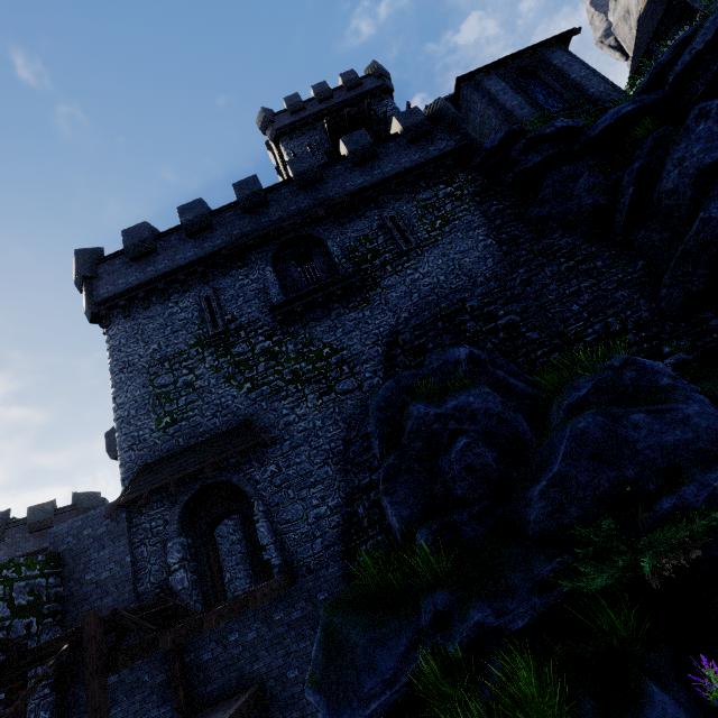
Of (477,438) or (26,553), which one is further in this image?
(26,553)

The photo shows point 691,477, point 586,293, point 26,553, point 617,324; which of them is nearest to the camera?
point 691,477

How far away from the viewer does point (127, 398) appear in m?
15.2

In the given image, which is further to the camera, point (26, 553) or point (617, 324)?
point (26, 553)

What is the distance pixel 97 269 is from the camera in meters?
17.9

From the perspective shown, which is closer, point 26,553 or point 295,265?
point 295,265

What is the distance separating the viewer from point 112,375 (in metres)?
15.8

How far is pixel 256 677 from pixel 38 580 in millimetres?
7862

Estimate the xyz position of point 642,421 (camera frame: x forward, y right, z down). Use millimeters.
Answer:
(7023, 5542, 1218)

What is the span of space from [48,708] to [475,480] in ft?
46.5

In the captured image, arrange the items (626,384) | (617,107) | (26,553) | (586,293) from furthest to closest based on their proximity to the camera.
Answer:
(26,553)
(617,107)
(586,293)
(626,384)

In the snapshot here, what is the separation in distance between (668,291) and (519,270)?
4.78 m

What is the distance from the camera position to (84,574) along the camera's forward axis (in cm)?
1248

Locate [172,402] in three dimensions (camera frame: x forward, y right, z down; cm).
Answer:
(1478, -769, 178)

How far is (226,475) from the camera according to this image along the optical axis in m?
13.1

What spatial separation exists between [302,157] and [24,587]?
66.3 ft

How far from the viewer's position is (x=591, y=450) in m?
6.99

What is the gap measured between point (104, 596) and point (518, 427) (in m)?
14.4

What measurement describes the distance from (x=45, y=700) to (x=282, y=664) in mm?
7034

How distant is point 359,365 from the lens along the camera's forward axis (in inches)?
559

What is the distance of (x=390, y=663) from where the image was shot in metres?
6.15

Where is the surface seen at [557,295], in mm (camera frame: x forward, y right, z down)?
(13555, 7476, -2393)

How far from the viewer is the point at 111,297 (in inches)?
670
